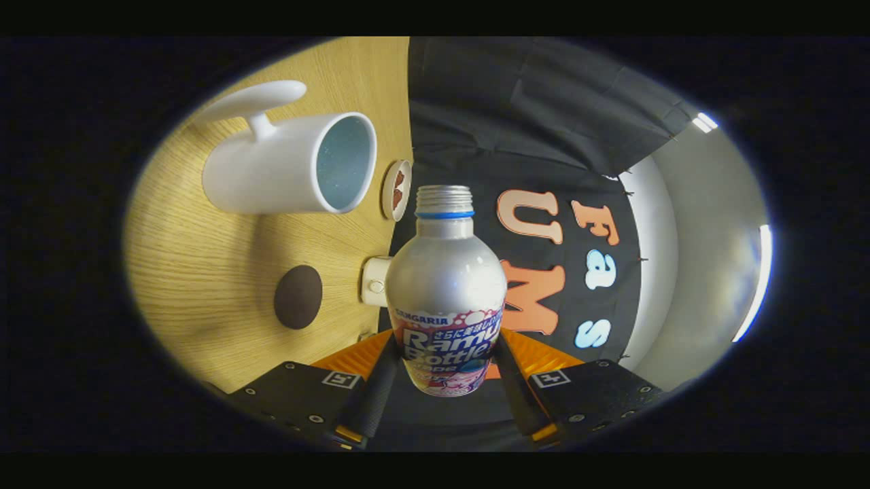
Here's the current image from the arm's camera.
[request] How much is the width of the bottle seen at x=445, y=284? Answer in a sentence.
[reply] I'd say 0.059 m.
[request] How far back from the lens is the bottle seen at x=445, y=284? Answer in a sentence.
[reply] I'd say 0.094 m.
